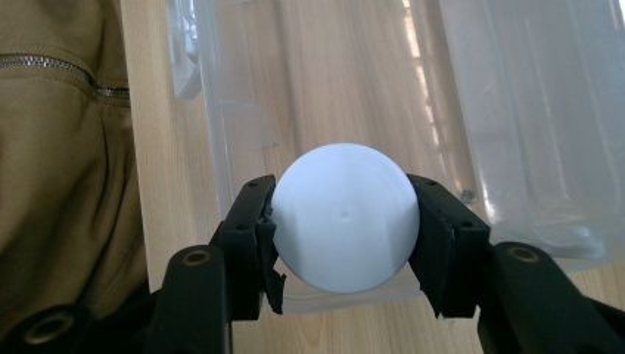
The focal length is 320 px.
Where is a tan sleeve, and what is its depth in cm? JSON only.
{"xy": [59, 148], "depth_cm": 22.9}
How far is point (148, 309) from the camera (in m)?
0.065
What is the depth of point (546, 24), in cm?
25.4
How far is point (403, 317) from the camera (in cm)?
23.4
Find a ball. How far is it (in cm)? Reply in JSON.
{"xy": [347, 217], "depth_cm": 8.3}
